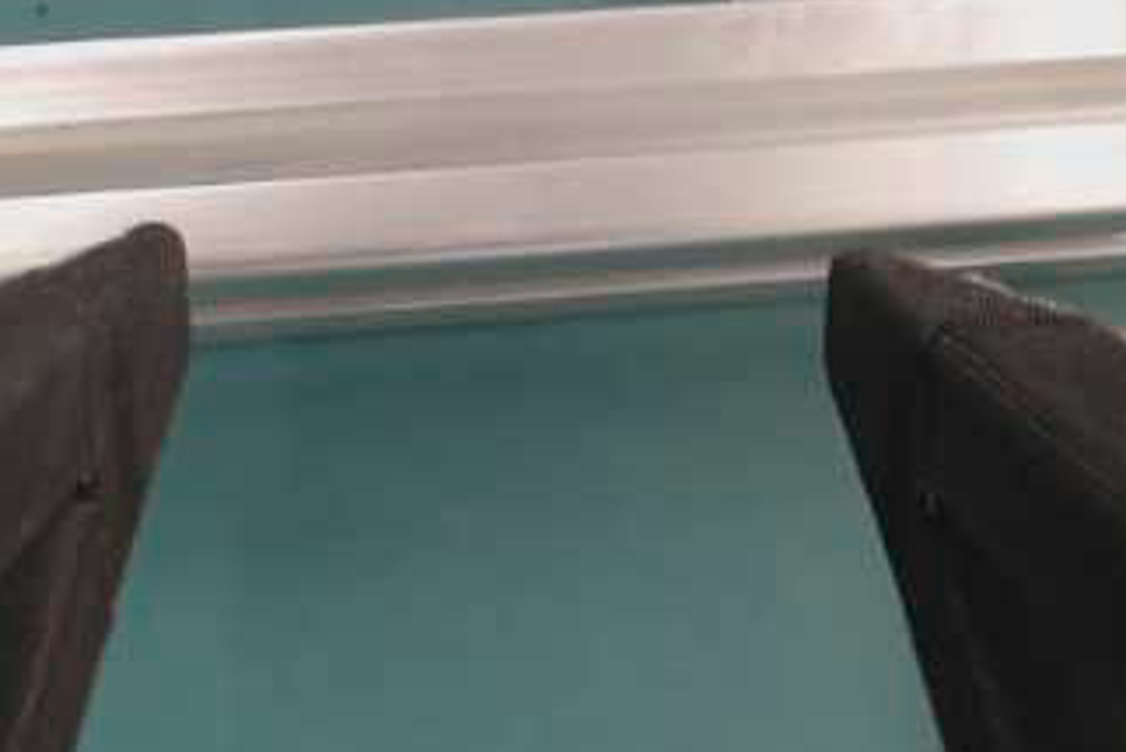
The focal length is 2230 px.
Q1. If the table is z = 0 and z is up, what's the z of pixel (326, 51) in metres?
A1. ~0.029 m.

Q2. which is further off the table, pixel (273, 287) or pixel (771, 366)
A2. Pixel (273, 287).

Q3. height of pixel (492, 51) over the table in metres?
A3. ~0.029 m.

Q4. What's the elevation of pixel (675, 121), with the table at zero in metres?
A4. ~0.026 m.

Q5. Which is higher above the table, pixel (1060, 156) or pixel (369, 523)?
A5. Pixel (1060, 156).

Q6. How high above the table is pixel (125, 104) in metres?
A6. ~0.029 m.

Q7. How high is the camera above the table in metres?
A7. ~0.269 m.

